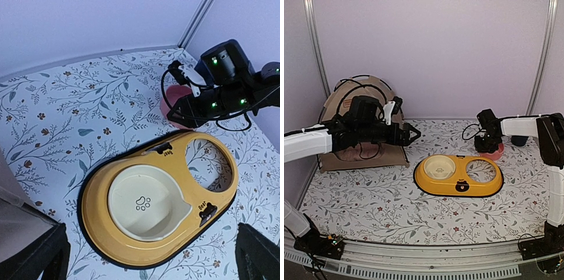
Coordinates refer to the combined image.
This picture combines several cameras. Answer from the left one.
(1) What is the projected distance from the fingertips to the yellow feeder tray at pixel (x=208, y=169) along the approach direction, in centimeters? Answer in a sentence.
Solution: The gripper's remaining advance to be level with the yellow feeder tray at pixel (x=208, y=169) is 31.1 centimeters.
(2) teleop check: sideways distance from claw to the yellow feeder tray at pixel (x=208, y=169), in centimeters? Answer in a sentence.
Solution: Seen from the wrist camera, the yellow feeder tray at pixel (x=208, y=169) is offset from the fingertips by 13.2 centimeters right.
